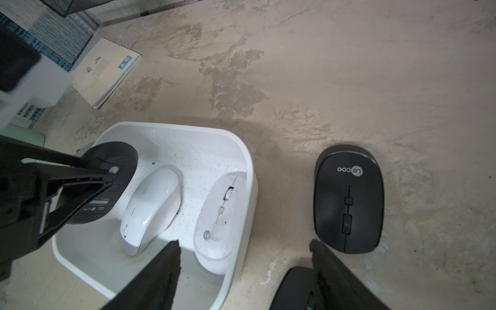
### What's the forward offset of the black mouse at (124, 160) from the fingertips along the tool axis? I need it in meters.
0.115 m

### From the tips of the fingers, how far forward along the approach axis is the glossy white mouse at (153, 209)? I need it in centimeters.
10.7 cm

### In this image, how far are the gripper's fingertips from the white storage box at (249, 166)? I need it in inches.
3.0 in

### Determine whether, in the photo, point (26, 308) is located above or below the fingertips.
below

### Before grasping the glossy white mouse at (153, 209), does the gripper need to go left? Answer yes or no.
yes

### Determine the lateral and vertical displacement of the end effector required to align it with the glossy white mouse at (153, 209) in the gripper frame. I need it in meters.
left: 0.120 m, down: 0.073 m

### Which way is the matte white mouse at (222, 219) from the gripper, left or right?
left

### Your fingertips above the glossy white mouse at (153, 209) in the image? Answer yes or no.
no

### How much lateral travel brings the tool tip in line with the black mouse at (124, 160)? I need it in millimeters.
left: 143 mm

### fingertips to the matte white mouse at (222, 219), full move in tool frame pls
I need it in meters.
left: 0.025 m, down: 0.055 m, forward: 0.075 m

